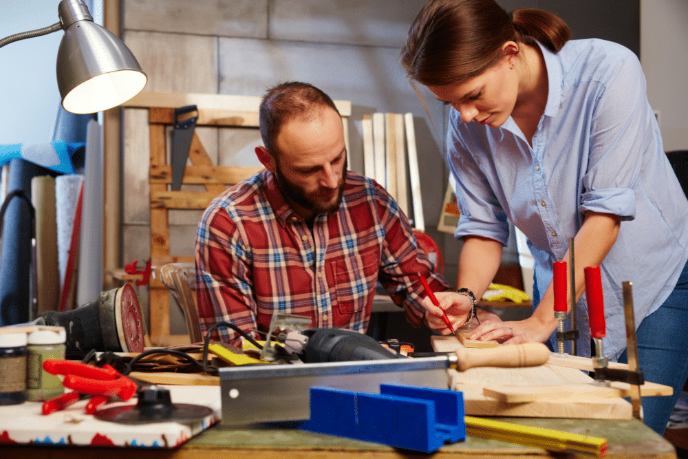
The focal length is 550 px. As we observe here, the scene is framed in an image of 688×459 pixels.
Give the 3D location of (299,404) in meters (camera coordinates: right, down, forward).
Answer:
(-0.06, 0.24, 0.74)

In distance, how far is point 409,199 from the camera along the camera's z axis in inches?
170

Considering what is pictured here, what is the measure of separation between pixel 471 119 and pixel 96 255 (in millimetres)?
3168

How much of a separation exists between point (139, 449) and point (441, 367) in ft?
1.35

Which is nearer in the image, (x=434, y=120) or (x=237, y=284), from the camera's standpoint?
(x=237, y=284)

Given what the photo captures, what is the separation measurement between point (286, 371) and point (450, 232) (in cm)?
371

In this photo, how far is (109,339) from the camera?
127 centimetres

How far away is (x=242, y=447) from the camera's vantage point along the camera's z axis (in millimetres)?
658

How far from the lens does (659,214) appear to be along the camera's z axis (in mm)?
1461

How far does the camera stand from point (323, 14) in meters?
4.29

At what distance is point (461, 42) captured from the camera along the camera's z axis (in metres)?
1.29

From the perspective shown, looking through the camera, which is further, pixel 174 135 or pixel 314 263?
pixel 174 135

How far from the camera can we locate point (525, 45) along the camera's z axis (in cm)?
147

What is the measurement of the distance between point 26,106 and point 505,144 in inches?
145

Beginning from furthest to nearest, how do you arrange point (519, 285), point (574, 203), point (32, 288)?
point (519, 285), point (32, 288), point (574, 203)

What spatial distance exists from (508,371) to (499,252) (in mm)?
861

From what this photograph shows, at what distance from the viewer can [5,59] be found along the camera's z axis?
385 centimetres

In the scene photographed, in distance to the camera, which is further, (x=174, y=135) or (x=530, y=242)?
(x=174, y=135)

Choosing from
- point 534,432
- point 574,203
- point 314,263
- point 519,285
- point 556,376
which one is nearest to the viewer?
point 534,432

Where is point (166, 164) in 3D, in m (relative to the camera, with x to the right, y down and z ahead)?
(-1.29, -0.47, 3.98)

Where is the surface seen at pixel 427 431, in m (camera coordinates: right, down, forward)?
(0.09, 0.22, 0.61)

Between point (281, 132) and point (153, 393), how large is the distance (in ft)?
3.42

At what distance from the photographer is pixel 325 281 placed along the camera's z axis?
1750mm
